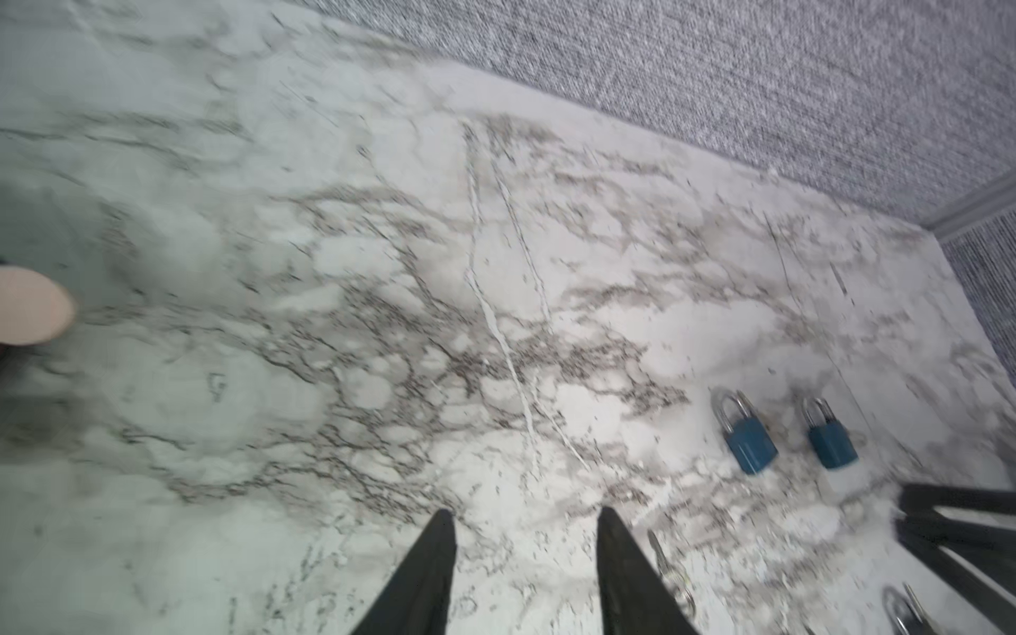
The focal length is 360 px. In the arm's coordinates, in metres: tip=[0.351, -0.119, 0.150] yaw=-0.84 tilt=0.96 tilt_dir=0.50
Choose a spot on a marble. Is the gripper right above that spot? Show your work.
Marble: at (425, 292)
Where the gripper would land: (446, 521)
Error right in the image ≈ -0.029 m
Error up in the image ≈ 0.144 m
Image right, in the arm's axes = (cos(yaw), sin(yaw)) = (cos(-0.84), sin(-0.84)) = (0.667, -0.745)
Image up, in the arm's axes = (-sin(yaw), cos(yaw)) = (0.745, 0.667)
Move = error right × image right + error up × image up = -0.029 × (0.667, -0.745) + 0.144 × (0.745, 0.667) = (0.088, 0.118) m
Goal = tip + move = (0.351, -0.119) + (0.088, 0.118) = (0.439, -0.001) m
Length of the move = √(0.088² + 0.118²) = 0.147 m
Lined up (within 0.02 m)? 0.147 ≥ 0.02, so no
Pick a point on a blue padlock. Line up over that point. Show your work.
Blue padlock: at (746, 435)
Where the gripper would land: (446, 521)
Error right in the image ≈ 0.239 m
Error up in the image ≈ 0.057 m
Image right, in the arm's axes = (cos(yaw), sin(yaw)) = (cos(-0.84), sin(-0.84)) = (0.667, -0.745)
Image up, in the arm's axes = (-sin(yaw), cos(yaw)) = (0.745, 0.667)
Move = error right × image right + error up × image up = 0.239 × (0.667, -0.745) + 0.057 × (0.745, 0.667) = (0.202, -0.140) m
Goal = tip + move = (0.351, -0.119) + (0.202, -0.140) = (0.553, -0.259) m
Length of the move = √(0.202² + (-0.140)²) = 0.246 m
Lined up before moving (within 0.02 m)? 0.246 ≥ 0.02, so no
